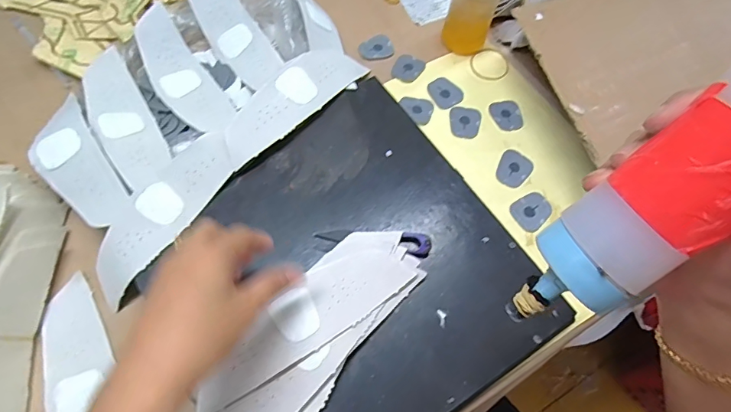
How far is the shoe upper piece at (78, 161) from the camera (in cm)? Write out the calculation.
Endpoints: (48, 121), (105, 227)
Actual span ≈ 11.3 cm
Span in pixels = √((105 - 48)² + (227 - 121)²) = 120 px
Focal length ≈ 450 px
Depth = focal length × actual span / span in pixels = 450 × 11.3 / 120 = 42.4 cm
